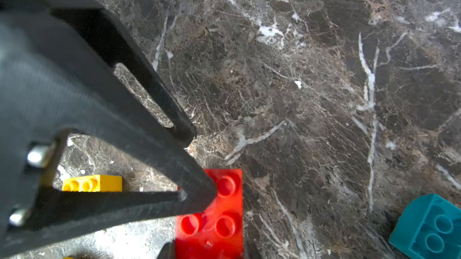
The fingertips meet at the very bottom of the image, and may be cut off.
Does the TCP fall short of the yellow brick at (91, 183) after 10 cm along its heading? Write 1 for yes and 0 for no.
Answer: 0
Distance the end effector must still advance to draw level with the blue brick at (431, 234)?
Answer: Approx. 4 cm
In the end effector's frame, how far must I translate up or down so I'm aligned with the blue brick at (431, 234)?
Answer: 4 cm down
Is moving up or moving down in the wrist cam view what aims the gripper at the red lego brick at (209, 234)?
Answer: Up
